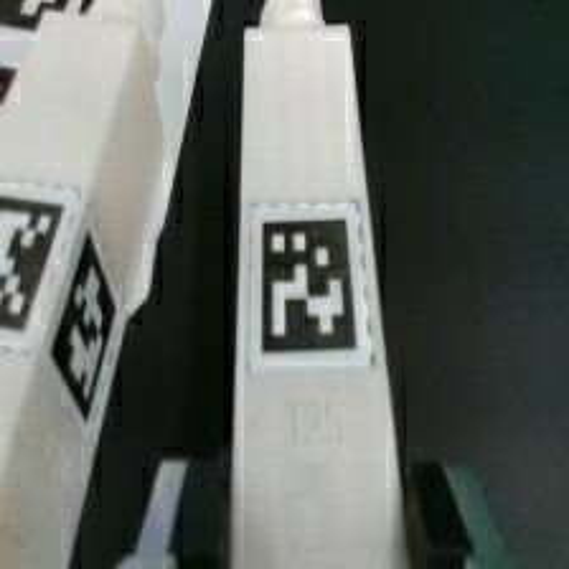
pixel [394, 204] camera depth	13.6 centimeters
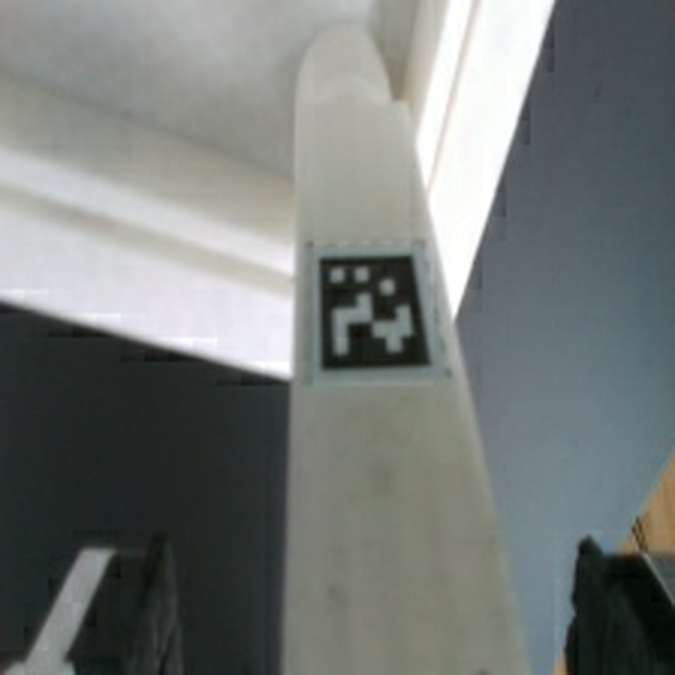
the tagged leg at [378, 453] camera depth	7.6 centimeters
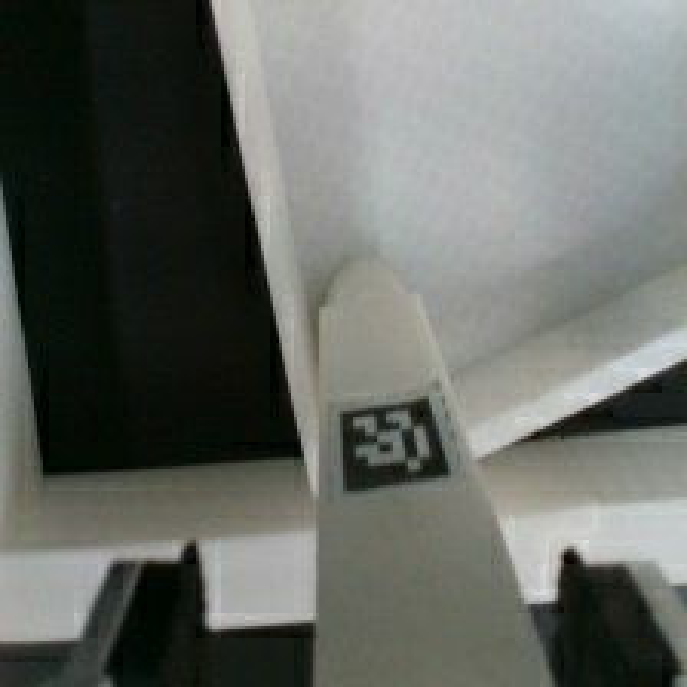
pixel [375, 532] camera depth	8.4 centimeters
